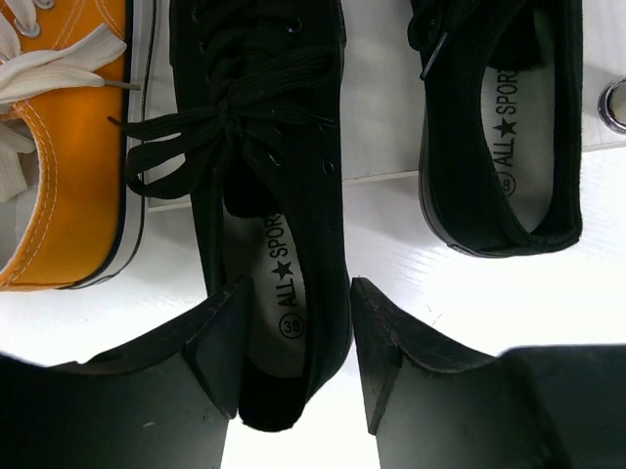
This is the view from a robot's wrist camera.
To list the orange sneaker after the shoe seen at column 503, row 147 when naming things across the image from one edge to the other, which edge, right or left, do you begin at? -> right
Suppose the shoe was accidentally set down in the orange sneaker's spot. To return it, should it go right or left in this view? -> right
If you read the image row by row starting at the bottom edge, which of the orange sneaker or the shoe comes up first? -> the orange sneaker
